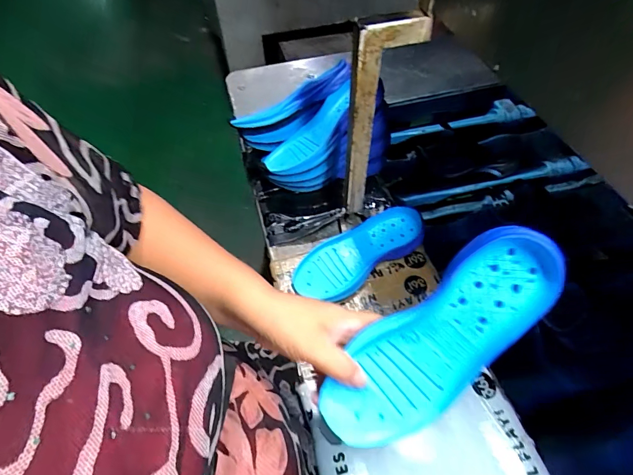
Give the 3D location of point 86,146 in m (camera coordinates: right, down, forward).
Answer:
(-0.180, -0.071, 0.296)

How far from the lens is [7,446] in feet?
0.481

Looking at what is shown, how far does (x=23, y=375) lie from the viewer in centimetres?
15.8

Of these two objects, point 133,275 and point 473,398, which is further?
point 473,398

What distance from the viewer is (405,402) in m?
0.322

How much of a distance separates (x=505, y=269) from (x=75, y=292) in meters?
0.300

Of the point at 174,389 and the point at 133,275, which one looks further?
the point at 133,275

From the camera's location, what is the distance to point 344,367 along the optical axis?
31.7cm

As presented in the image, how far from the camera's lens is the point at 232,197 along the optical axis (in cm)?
171.6

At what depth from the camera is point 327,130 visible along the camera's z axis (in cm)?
63.3

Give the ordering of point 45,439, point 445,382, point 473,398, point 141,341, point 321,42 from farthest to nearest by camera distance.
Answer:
point 321,42, point 473,398, point 445,382, point 141,341, point 45,439

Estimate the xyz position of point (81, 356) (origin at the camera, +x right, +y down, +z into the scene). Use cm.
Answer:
(-10.9, 5.5, 17.6)

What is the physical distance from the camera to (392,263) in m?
0.598

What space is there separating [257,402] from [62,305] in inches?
8.33

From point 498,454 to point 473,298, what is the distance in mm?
243

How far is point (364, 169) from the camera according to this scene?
1.715 feet

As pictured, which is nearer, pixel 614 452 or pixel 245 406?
pixel 245 406

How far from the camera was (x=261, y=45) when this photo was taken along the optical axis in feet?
5.581

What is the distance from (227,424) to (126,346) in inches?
5.27

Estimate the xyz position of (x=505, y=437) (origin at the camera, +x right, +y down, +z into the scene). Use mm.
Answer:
(221, 234, 444)

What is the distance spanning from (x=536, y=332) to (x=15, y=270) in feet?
1.958

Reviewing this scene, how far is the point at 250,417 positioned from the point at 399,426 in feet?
0.413

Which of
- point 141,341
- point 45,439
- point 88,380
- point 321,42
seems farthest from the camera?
point 321,42
